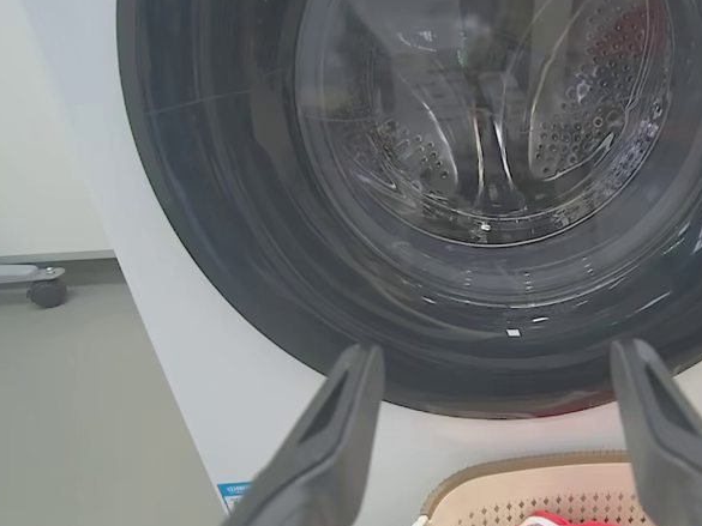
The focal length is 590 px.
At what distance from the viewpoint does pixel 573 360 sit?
0.407 metres

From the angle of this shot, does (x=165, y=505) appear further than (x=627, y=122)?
Yes

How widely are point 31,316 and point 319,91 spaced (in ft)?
3.006

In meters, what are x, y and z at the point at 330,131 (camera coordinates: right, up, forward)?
(-0.011, 0.087, 0.404)

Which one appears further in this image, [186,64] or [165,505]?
[165,505]

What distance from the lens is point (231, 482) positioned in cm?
55.0

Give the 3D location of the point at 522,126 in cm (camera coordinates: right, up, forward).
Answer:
(12.5, 9.9, 41.2)

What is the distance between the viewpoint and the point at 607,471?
483 millimetres

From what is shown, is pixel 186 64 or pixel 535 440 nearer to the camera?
pixel 186 64

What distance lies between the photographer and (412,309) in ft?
1.378

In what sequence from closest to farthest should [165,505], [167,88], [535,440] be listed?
[167,88]
[535,440]
[165,505]

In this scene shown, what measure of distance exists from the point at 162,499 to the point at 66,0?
54.9cm

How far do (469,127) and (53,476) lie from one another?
665 millimetres

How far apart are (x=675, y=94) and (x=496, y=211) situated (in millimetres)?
156

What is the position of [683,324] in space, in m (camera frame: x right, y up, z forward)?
(0.236, -0.045, 0.380)

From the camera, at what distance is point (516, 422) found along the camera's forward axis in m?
0.490

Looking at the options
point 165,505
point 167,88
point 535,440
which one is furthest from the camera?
point 165,505

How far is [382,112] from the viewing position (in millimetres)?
408

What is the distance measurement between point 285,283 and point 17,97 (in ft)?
2.342

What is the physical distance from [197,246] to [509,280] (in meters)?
0.220

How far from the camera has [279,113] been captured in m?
0.385

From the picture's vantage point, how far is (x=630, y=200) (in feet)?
1.356

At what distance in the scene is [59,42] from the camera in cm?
37.4
